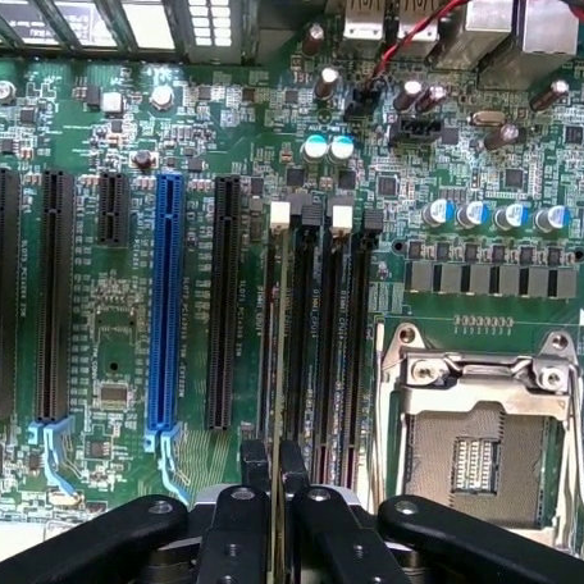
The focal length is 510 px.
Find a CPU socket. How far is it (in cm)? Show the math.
Position in the image: (474, 447)
Edge pixels: (370, 433), (581, 443)
Size in pixels = √((581 - 370)² + (443 - 433)²) = 211 px
True size ≈ 7.6 cm
Distance from the camera = focal length × true size / size in pixels = 510 × 7.6 / 211 = 18.4 cm
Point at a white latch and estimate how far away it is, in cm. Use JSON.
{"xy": [279, 215], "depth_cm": 16.6}
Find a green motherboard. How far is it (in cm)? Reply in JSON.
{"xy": [117, 423], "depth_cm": 18.8}
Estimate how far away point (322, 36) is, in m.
0.170
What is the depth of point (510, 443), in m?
0.183
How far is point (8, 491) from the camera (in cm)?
18.9
